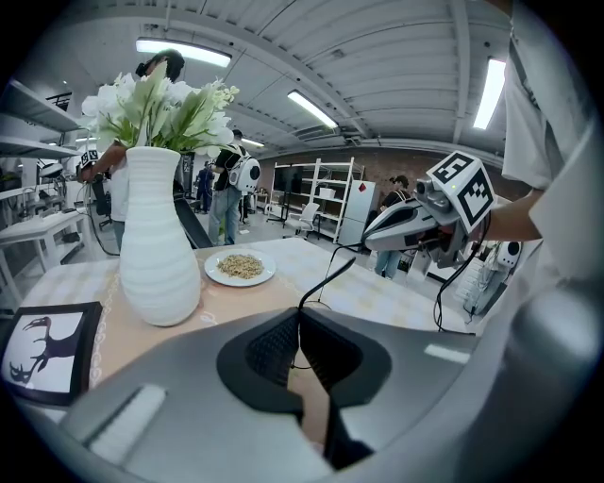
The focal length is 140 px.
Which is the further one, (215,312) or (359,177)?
(359,177)

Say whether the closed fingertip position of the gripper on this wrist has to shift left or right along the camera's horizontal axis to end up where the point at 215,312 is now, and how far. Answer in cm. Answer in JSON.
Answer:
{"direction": "left", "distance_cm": 12.5}

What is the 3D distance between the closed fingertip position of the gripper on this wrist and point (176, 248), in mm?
149

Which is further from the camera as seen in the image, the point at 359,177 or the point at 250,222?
the point at 250,222

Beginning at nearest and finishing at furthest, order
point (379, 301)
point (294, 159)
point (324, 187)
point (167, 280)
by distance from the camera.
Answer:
point (167, 280)
point (379, 301)
point (324, 187)
point (294, 159)

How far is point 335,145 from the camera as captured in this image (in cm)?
361.0

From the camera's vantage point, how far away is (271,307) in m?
0.212

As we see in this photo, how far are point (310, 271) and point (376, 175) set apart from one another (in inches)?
144.40

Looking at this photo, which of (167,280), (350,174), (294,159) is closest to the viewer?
(167,280)

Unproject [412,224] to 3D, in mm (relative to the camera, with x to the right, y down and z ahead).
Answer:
(154, -17, 157)

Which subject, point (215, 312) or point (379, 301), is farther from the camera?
point (379, 301)

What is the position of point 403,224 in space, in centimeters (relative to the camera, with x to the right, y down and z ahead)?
(14.8, -2.0, 17.0)

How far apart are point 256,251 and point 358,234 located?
9.574 feet

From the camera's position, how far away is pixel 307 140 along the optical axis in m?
3.677

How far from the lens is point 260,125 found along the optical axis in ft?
10.988

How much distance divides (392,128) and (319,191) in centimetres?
236.9

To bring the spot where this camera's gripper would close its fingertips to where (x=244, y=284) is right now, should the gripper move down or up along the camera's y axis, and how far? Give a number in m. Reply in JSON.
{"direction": "down", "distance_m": 0.030}

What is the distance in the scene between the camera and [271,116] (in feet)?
9.639

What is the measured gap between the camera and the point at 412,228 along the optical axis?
0.506 feet

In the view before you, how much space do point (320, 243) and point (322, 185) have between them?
168.3cm

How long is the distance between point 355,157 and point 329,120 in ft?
4.725

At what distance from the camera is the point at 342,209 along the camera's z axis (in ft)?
10.335

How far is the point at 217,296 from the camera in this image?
0.674ft

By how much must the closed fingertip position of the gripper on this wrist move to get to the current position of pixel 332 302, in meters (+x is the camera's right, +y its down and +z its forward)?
(0.058, 0.066, 0.135)

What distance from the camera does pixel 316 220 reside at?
12.037 feet

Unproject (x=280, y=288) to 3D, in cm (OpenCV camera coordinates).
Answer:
(-3.1, 9.7, 26.2)

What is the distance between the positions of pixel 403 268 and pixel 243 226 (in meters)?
3.640
